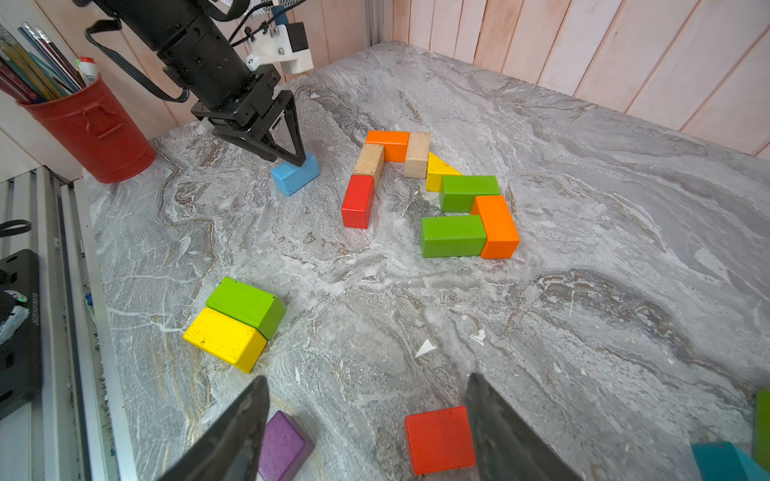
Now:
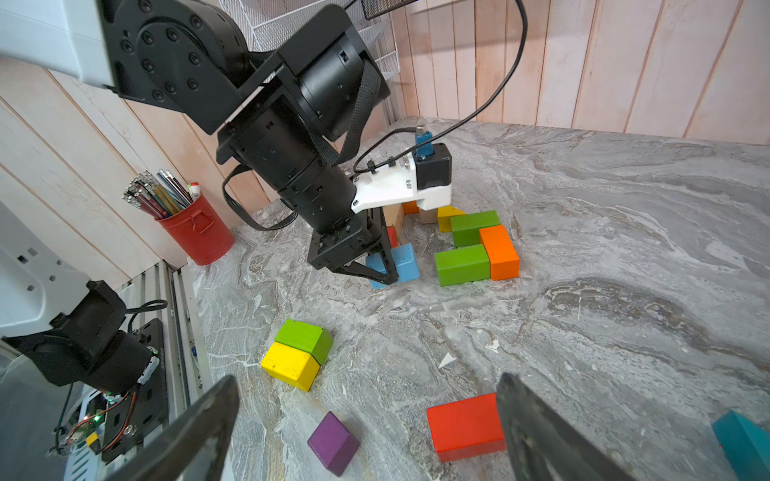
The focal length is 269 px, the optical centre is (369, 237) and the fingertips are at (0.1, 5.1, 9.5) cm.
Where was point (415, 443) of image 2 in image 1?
[383, 447]
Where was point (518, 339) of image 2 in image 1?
[506, 331]
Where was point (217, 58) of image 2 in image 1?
out of view
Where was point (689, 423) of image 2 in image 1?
[671, 441]
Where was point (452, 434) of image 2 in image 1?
[436, 452]
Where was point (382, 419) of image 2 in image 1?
[344, 415]
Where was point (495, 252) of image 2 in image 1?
[493, 227]
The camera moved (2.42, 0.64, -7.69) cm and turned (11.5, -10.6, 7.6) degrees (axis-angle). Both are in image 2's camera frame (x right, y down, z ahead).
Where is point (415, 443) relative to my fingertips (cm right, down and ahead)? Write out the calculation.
Match in image 1: (383, 447)
Lens distortion: small
With the camera's turn undone = (383, 447) rotated by (-11.5, 10.6, -7.6) degrees = (483, 556)
Shift in y = 556 − 443 = 113 px
Pixels from centre = 556 − 237 = 319 px
Depth = (focal length × move down − pixels from centre × move ahead) ÷ shift = (269 × 0.64 − 319 × (-7.69)) ÷ 113 = (172.16 − (-2453.11)) ÷ 113 = 2625.27 ÷ 113 = 23.2 cm
Right of the camera ≈ 4.0 cm
Down from the camera ≈ 16.6 cm
Offset = (right, down, depth) − fingertips = (4.0, 16.6, 23.2) − (0.1, 5.1, 9.5) = (3.9, 11.5, 13.7) cm
Between the fingers? no
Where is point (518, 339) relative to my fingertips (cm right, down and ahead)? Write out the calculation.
Match in image 1: (506, 331)
Lens distortion: small
With the camera's turn undone = (506, 331) rotated by (-11.5, 10.6, -7.6) degrees = (614, 387)
Shift in x = 614 − 518 = 96 px
Pixels from centre = 614 − 369 = 245 px
Depth = (focal length × move right − pixels from centre × move ahead) ÷ shift = (269 × 2.42 − 245 × (-7.69)) ÷ 96 = (650.98 − (-1884.05)) ÷ 96 = 2535.03 ÷ 96 = 26.4 cm
Right of the camera ≈ 14.7 cm
Down from the camera ≈ 9.4 cm
Offset = (right, down, depth) − fingertips = (14.7, 9.4, 26.4) − (0.1, 5.1, 9.5) = (14.6, 4.3, 16.9) cm
Between the fingers? no
